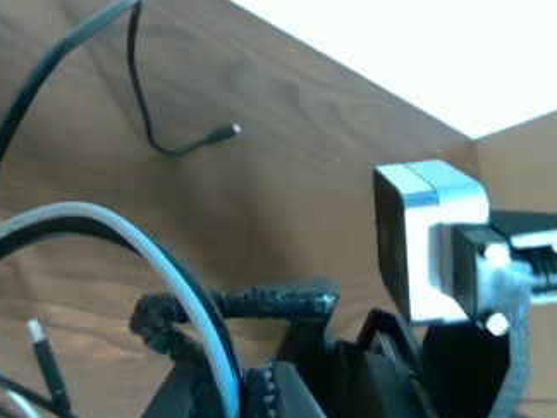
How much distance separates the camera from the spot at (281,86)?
0.597 metres.
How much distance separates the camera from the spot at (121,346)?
0.383 metres.
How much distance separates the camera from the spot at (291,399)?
0.078 metres.
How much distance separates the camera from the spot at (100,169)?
0.404 metres.
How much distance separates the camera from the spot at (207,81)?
0.513 metres.
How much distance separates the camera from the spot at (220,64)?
0.533 metres.
